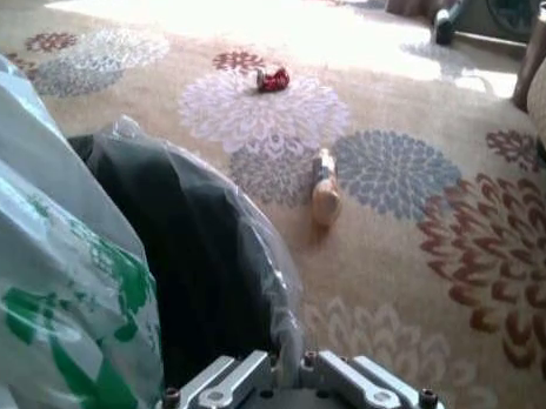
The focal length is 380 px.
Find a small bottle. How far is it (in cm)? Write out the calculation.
Position in the image: (326, 196)
Edges: (326, 149), (326, 226)
Span in the image = 226 − 149 = 77 px
Real span ≈ 17.9 cm
Distance from the camera = focal length × real span ÷ span in the image = 380 × 17.9 ÷ 77 = 88.3 cm
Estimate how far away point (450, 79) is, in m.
1.531
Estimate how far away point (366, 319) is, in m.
0.684
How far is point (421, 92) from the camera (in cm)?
141.3
